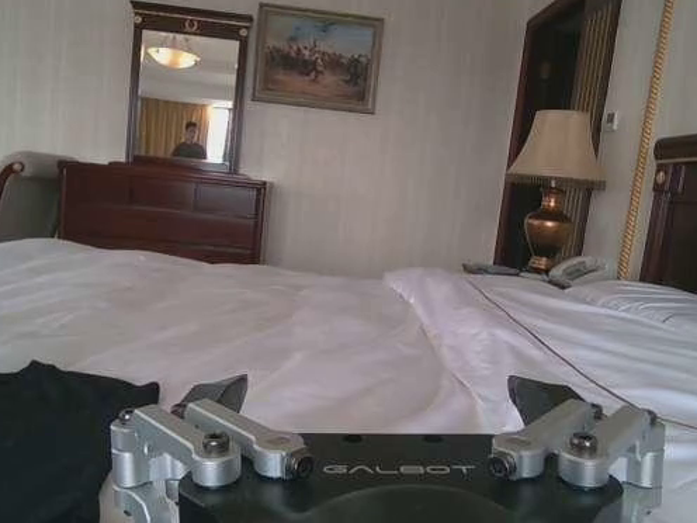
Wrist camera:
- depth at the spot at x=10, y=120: 3.5 m
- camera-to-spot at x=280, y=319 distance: 1.1 m
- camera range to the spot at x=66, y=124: 3.5 m
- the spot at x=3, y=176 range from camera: 2.8 m
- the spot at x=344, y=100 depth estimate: 3.6 m
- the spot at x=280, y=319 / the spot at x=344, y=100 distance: 2.8 m
